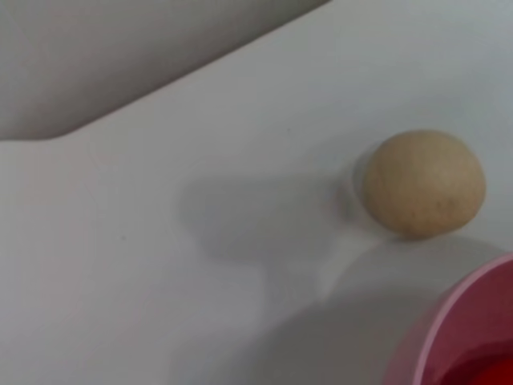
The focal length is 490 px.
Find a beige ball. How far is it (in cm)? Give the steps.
Location: (425, 186)
Opposite edges: (424, 130), (424, 237)
Span in pixels = 237 - 130 = 107 px
True span ≈ 5.7 cm
Distance = focal length * true span / span in pixels = 490 * 5.7 / 107 = 26.1 cm
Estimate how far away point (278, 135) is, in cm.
30.8
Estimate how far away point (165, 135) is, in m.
0.314
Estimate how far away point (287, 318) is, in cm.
26.0
